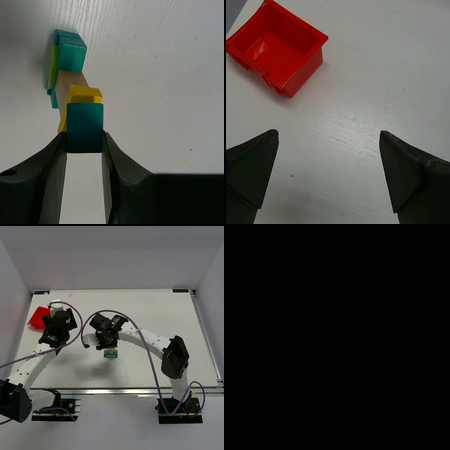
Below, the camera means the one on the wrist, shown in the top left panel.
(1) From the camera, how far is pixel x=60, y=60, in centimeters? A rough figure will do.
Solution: It's roughly 19 cm from the lens.
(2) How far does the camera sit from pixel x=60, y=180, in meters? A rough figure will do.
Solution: Around 0.10 m.
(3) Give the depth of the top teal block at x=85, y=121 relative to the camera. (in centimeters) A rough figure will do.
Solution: About 14 cm.
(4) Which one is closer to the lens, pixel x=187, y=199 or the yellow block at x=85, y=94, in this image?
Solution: Pixel x=187, y=199 is closest.
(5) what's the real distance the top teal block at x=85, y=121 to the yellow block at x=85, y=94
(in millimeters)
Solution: They're about 21 mm apart.
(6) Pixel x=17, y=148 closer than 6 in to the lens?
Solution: no
